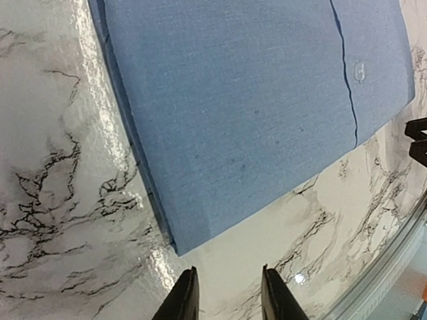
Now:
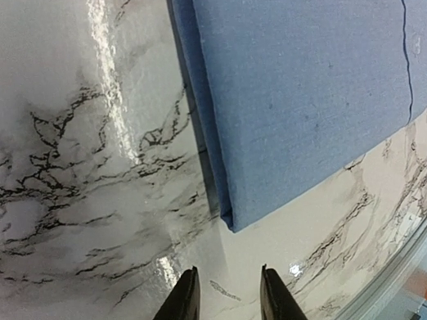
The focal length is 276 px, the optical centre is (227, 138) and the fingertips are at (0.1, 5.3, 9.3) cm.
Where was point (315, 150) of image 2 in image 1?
[243, 187]
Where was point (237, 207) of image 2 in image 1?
[177, 237]
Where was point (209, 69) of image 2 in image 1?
[140, 135]
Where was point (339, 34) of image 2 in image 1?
[266, 80]
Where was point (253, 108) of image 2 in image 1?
[179, 161]
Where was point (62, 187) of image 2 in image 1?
[45, 227]
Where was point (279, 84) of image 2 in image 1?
[203, 137]
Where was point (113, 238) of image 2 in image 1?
[87, 263]
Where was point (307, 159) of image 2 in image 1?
[235, 195]
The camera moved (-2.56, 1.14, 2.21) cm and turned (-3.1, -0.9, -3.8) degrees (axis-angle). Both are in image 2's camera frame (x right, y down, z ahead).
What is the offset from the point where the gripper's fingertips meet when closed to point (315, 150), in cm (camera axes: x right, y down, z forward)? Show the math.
In image 1: (243, 187)
Lens distortion: small
Corrected for the turn = (243, 187) rotated by (3.1, 0.9, 3.8) degrees = (244, 173)
Disparity in x = 244 - 315 = -71 px
Pixels from centre = 244 - 227 = 17 px
Depth = (focal length × move right - pixels from centre × move ahead) / disparity = (276 × (-2.56) - 17 × 2.21) / (-71) = (-706.56 - 37.57) / (-71) = -744.13 / (-71) = 10.5 cm
Right of the camera ≈ 3.5 cm
Down from the camera ≈ 0.5 cm
Offset = (right, down, depth) - fingertips = (3.5, 0.5, 10.5) - (0.1, 5.3, 9.3) = (3.4, -4.8, 1.2) cm
Is that point where the fingertips would close? no
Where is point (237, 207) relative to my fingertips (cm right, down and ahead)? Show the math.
In image 1: (177, 237)
Lens distortion: small
Corrected for the turn = (177, 237) rotated by (3.1, 0.9, 3.8) degrees = (176, 217)
Disparity in x = 176 - 237 = -61 px
Pixels from centre = 176 - 227 = -51 px
Depth = (focal length × move right - pixels from centre × move ahead) / disparity = (276 × (-2.56) - (-51) × 2.21) / (-61) = (-706.56 - (-112.71)) / (-61) = -593.85 / (-61) = 9.7 cm
Right of the camera = (x - centre x) × depth / focal length = (237 - 227) × 9.7 / 276 = 0.4 cm
Down from the camera = (y - centre y) × depth / focal length = (207 - 138) × 9.7 / 276 = 2.4 cm
Offset = (right, down, depth) - fingertips = (0.4, 2.4, 9.7) - (0.1, 5.3, 9.3) = (0.3, -2.9, 0.4) cm
Is that point where the fingertips would close? no
